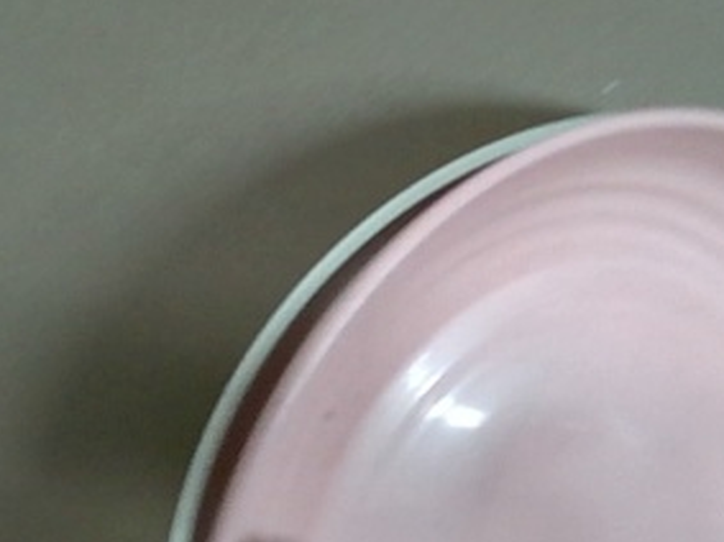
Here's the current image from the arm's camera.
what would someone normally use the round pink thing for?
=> it's normally used for serving or eating food.
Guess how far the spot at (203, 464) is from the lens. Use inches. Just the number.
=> 7.8
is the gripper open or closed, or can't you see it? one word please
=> unseen
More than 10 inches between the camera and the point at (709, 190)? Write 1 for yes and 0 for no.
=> 0
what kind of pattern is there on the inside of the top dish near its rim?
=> it has faint curved ridges that follow the rim.
